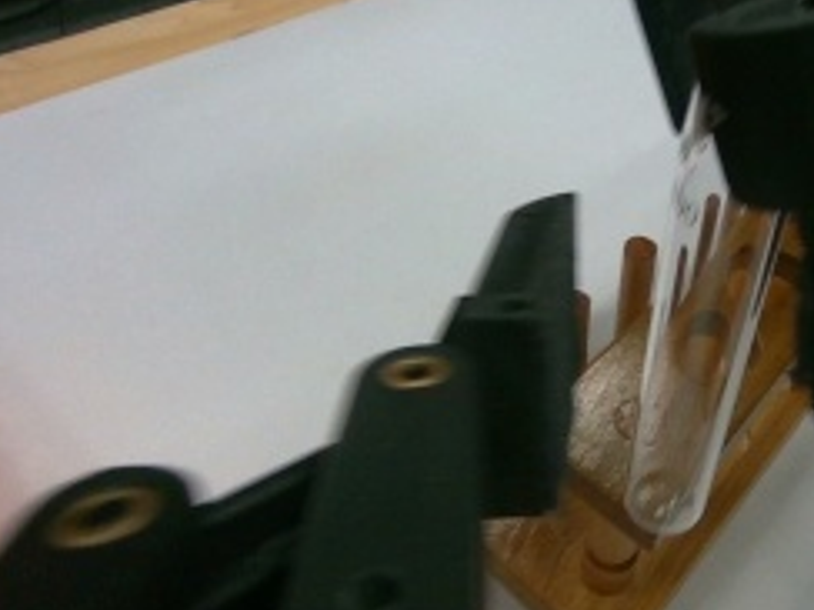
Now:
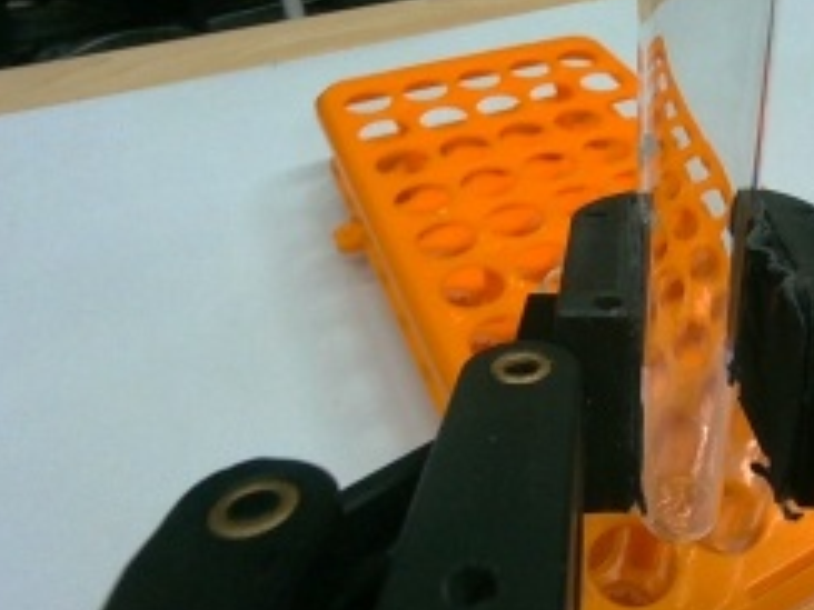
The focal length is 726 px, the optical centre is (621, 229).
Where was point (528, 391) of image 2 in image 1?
on the gripper
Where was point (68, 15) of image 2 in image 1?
out of view
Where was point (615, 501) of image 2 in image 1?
on the gripper
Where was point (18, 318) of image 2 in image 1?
out of view
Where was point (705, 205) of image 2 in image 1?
moved
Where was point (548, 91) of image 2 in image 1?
out of view
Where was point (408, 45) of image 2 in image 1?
out of view
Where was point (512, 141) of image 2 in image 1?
out of view
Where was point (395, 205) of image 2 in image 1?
out of view
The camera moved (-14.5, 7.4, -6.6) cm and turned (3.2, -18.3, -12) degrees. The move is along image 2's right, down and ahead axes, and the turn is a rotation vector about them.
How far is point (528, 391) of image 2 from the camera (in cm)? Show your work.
Same point in image 1: it moves with the camera, so can't triangulate
Depth ~ 6.5 cm
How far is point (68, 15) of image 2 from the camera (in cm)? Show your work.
Same point in image 1: out of view, so can't triangulate
Depth ~ 170.4 cm
